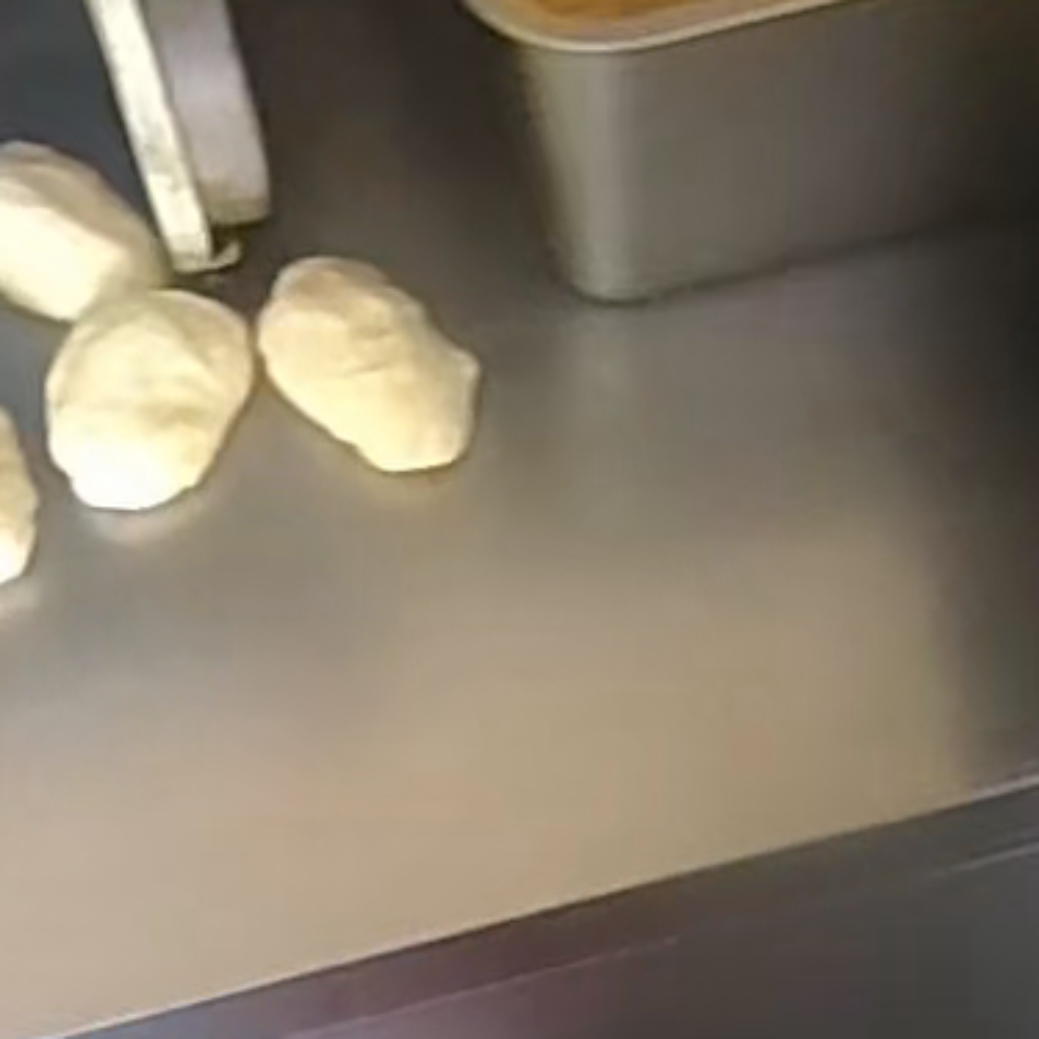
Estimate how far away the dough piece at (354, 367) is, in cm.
66.8
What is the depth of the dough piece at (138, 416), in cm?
66.6
